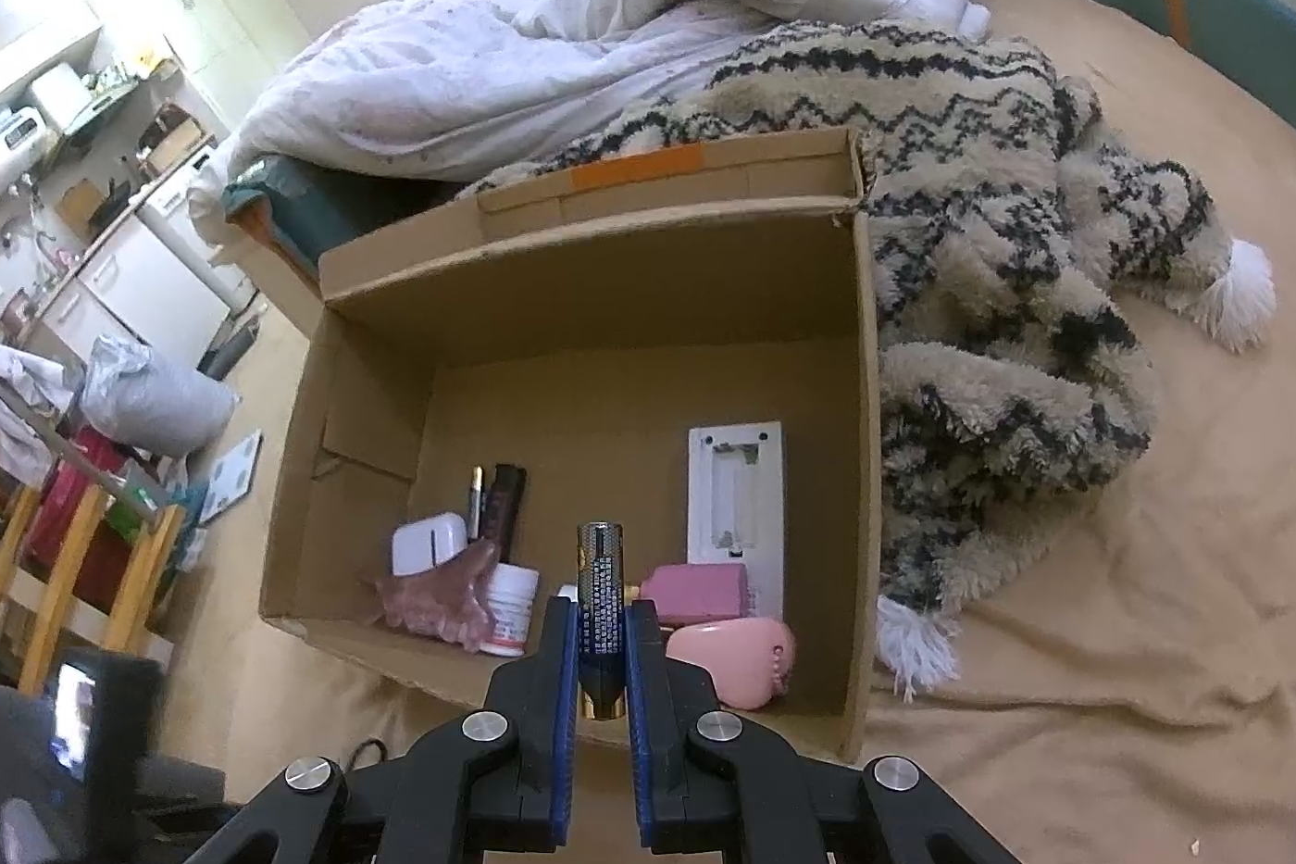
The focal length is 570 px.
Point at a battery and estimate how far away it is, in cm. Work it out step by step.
Pixel: (600, 601)
Edge pixels: (599, 521), (604, 718)
Span in pixels = √((604 - 599)² + (718 - 521)²) = 197 px
Actual span ≈ 4.4 cm
Depth = focal length · actual span / span in pixels = 570 · 4.4 / 197 = 12.7 cm
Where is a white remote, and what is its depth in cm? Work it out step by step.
Pixel: (737, 499)
Edge pixels: (688, 520), (784, 520)
Span in pixels = 784 - 688 = 96 px
Actual span ≈ 4.4 cm
Depth = focal length · actual span / span in pixels = 570 · 4.4 / 96 = 26.1 cm
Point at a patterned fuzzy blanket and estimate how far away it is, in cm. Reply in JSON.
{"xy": [1004, 277], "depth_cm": 20.9}
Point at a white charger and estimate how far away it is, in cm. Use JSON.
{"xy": [427, 550], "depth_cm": 32.1}
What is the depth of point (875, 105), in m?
0.31
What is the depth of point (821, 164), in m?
0.31
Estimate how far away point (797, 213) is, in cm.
18.0
